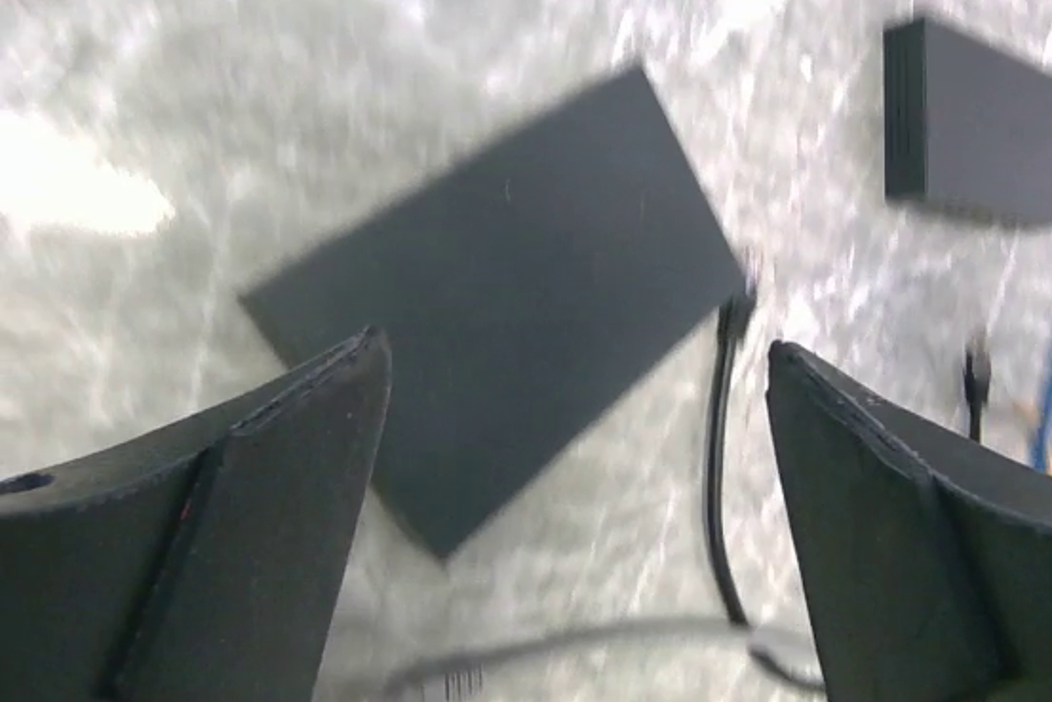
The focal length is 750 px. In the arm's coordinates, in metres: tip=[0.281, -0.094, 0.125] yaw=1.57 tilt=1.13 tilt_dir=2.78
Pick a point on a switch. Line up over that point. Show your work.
Switch: pixel (505, 290)
Spot straight below the gripper: (410, 353)
Error right in the picture ≈ 0.030 m
Error up in the picture ≈ 0.021 m
Picture right, in the arm's axes = (cos(yaw), sin(yaw)) = (cos(1.57), sin(1.57)) = (0.001, 1.000)
Picture up, in the arm's axes = (-sin(yaw), cos(yaw)) = (-1.000, 0.001)
Move = error right × picture right + error up × picture up = 0.030 × (0.001, 1.000) + 0.021 × (-1.000, 0.001) = (-0.021, 0.030) m
New position = tip + move = (0.281, -0.094) + (-0.021, 0.030) = (0.260, -0.064) m
Length of the move = √((-0.021)² + 0.030²) = 0.037 m
Already lined up (within 0.02 m)? 0.037 ≥ 0.02, so no
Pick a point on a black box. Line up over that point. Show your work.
Black box: pixel (971, 118)
Spot straight below the gripper: (410, 353)
Error right in the picture ≈ 0.311 m
Error up in the picture ≈ 0.132 m
Picture right, in the arm's axes = (cos(yaw), sin(yaw)) = (cos(1.57), sin(1.57)) = (0.001, 1.000)
Picture up, in the arm's axes = (-sin(yaw), cos(yaw)) = (-1.000, 0.001)
Move = error right × picture right + error up × picture up = 0.311 × (0.001, 1.000) + 0.132 × (-1.000, 0.001) = (-0.132, 0.311) m
New position = tip + move = (0.281, -0.094) + (-0.132, 0.311) = (0.149, 0.217) m
Length of the move = √((-0.132)² + 0.311²) = 0.338 m
Already lined up (within 0.02 m)? 0.338 ≥ 0.02, so no
